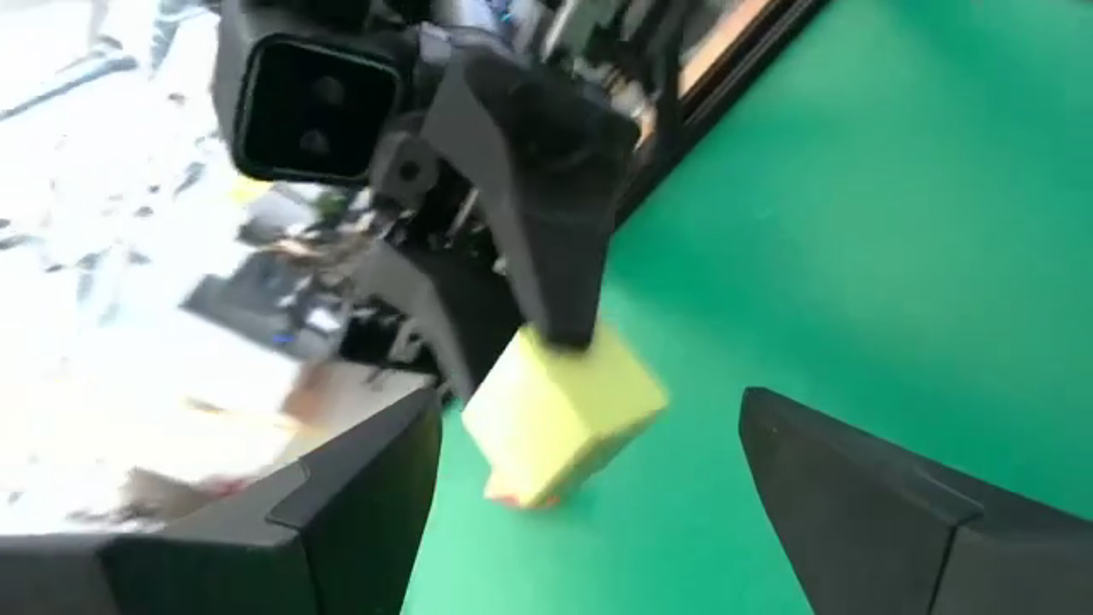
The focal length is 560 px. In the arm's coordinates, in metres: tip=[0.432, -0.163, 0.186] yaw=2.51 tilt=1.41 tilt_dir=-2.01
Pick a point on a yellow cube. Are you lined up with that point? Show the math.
Yellow cube: pixel (564, 404)
Spot straight below the gripper: below the picture
Offset right in the picture ~ -0.016 m
Offset up in the picture ~ 0.017 m
Picture right, in the arm's axes = (cos(yaw), sin(yaw)) = (cos(2.51), sin(2.51)) = (-0.807, 0.590)
Picture up, in the arm's axes = (-sin(yaw), cos(yaw)) = (-0.590, -0.807)
Move = offset right * picture right + offset up * picture up = -0.016 * (-0.807, 0.590) + 0.017 * (-0.590, -0.807) = (0.003, -0.023) m
Target = tip + move = (0.432, -0.163) + (0.003, -0.023) = (0.435, -0.186) m
Length of the move = sqrt(0.003**2 + (-0.023)**2) = 0.023 m
Lined up (within 0.02 m)? 0.023 >= 0.02, so no
